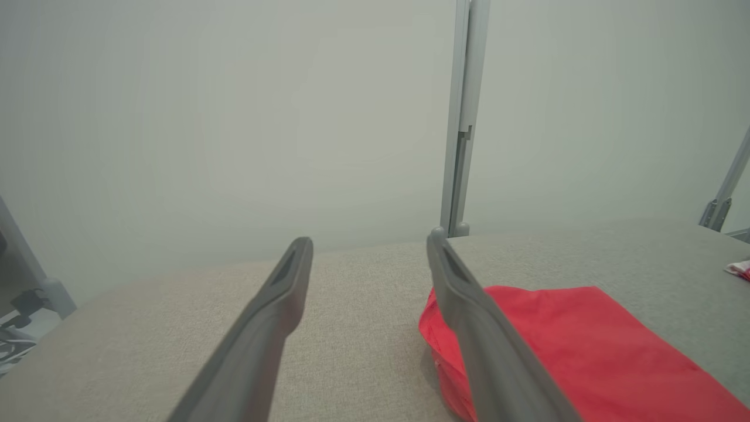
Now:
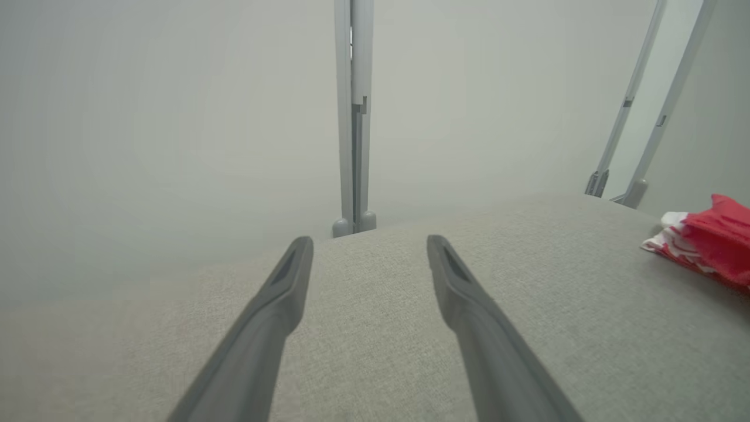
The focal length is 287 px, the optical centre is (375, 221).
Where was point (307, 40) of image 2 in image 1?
[429, 83]
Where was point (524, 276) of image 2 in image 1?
[602, 278]
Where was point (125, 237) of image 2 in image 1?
[286, 224]
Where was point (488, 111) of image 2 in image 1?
[587, 136]
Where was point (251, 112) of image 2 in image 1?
[382, 138]
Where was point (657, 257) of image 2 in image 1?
[739, 279]
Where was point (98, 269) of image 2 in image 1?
[266, 245]
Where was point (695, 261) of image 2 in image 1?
out of view
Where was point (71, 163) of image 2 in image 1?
[264, 171]
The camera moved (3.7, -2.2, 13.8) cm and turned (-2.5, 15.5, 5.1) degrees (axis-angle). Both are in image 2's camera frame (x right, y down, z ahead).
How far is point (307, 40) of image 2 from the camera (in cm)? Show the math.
Same point in image 1: (429, 83)
Lens distortion: small
Without the rotation = (429, 83) rotated by (2.5, -15.5, -5.1) degrees = (338, 68)
Parallax in x = 338 - 307 = 31 px
Pixels from centre = 338 - 375 = -37 px
Depth = (focal length · move right - pixels from centre · move ahead) / parallax = (287 · 3.7 - (-37) · 13.8) / 31 = (1061.9 - (-510.6)) / 31 = 1572.5 / 31 = 50.7 cm
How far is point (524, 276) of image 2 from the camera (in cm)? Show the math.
Same point in image 1: (602, 278)
Lens distortion: small
Without the rotation = (602, 278) rotated by (2.5, -15.5, -5.1) degrees = (498, 243)
Parallax in y = 243 - 276 = -33 px
Pixels from centre = 243 - 221 = 22 px
Depth = (focal length · move down - pixels from centre · move ahead) / parallax = (287 · (-2.2) - 22 · 13.8) / (-33) = (-631.4 - 303.6) / (-33) = -935 / (-33) = 28.3 cm
